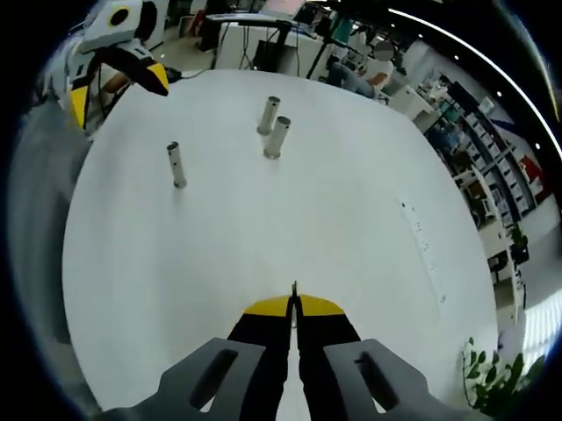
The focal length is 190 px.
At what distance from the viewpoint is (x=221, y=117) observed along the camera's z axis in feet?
0.915

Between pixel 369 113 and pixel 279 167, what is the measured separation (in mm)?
452

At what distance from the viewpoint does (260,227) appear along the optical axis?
209 millimetres

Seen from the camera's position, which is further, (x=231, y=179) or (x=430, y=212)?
(x=430, y=212)

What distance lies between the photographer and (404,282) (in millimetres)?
236

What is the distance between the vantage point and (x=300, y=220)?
0.756 ft

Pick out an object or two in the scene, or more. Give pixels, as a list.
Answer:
- cotter pin (294, 288)

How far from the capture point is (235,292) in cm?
16.7

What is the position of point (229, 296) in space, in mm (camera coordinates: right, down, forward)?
(-59, 81, 163)

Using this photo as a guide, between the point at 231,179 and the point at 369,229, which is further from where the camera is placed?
the point at 369,229

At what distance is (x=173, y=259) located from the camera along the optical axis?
16.0 cm

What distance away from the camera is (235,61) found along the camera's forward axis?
4.291ft

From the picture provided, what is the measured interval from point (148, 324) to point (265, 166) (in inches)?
9.68

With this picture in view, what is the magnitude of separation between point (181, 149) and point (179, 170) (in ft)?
0.241

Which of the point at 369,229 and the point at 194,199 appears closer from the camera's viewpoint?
the point at 194,199

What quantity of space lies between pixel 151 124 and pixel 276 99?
8.59 inches

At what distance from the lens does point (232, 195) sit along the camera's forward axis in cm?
21.7

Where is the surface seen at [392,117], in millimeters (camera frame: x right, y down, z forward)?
(424, -401, 604)
